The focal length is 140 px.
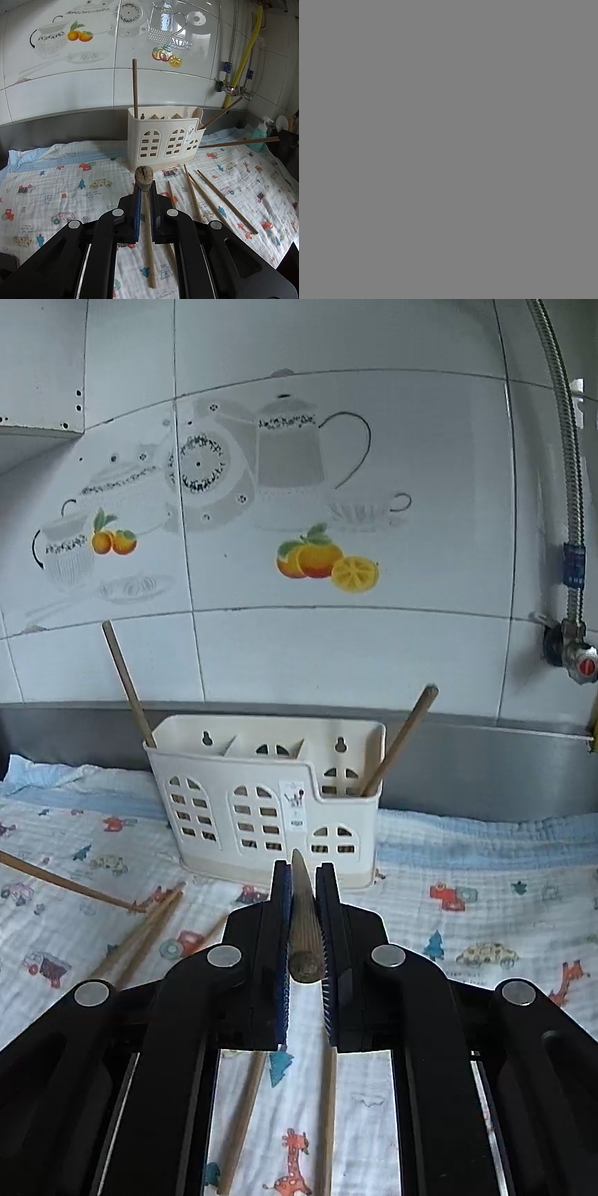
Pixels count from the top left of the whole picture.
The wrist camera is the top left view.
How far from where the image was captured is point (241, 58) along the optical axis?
40.7 cm

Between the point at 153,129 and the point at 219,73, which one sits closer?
the point at 153,129

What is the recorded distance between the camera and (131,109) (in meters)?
0.288

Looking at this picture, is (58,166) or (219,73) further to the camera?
(219,73)

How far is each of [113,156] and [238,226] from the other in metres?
0.356

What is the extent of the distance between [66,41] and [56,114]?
19.7 cm

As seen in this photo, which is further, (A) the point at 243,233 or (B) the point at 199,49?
(B) the point at 199,49

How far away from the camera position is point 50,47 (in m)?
0.211

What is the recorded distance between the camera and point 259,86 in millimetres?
486

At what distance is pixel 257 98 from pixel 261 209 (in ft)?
1.778

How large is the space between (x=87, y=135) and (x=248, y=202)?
1.566ft

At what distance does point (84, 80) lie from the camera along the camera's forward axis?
304 millimetres

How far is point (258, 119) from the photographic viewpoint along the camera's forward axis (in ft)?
1.734

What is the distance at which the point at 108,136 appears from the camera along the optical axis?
395mm

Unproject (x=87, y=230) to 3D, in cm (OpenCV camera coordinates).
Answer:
(-3.3, 4.3, 6.1)

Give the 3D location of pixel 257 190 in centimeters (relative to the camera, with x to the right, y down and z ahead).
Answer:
(32.2, 12.0, 31.8)

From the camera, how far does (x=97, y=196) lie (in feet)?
0.877

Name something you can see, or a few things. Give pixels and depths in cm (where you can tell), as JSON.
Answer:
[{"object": "chopstick", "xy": [150, 241]}, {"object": "dark phone", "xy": [5, 262]}, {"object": "cream utensil holder", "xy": [165, 140], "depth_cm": 30.2}]
